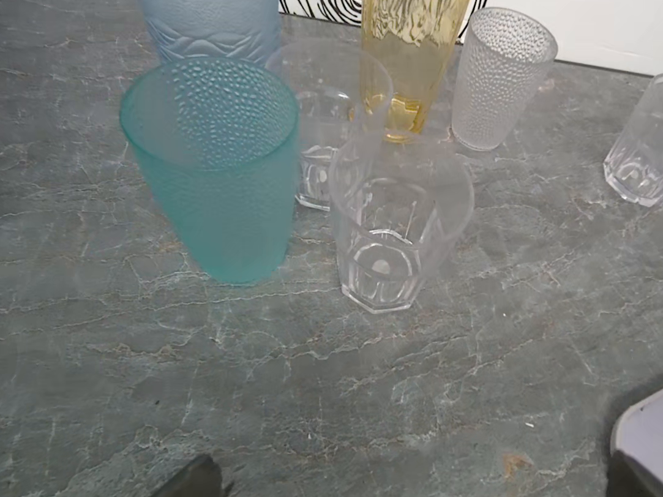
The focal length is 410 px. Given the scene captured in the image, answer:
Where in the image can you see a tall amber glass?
(415,24)

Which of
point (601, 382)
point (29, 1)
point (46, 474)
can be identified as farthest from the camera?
point (29, 1)

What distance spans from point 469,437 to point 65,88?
40.5 cm

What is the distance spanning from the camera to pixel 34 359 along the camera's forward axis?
0.27 metres

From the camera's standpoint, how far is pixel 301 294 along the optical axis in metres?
0.29

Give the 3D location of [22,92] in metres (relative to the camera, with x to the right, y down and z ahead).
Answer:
(-0.238, -0.118, 0.383)

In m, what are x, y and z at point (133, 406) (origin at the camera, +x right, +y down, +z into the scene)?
(-0.103, 0.080, 0.254)

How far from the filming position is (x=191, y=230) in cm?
24.0

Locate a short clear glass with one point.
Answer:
(397, 227)

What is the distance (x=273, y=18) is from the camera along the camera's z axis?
269 millimetres

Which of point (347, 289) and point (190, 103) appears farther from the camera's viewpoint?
point (347, 289)

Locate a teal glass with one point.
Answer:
[218,183]

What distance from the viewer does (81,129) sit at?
36.4 centimetres

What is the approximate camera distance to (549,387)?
0.841 feet

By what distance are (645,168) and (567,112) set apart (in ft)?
0.37

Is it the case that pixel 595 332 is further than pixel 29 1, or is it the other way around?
pixel 29 1

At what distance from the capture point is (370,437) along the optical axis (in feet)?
0.80

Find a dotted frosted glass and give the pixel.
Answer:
(501, 81)

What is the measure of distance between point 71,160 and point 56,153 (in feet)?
0.04

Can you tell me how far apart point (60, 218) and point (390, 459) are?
0.26 m

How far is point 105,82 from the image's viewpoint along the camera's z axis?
396 millimetres
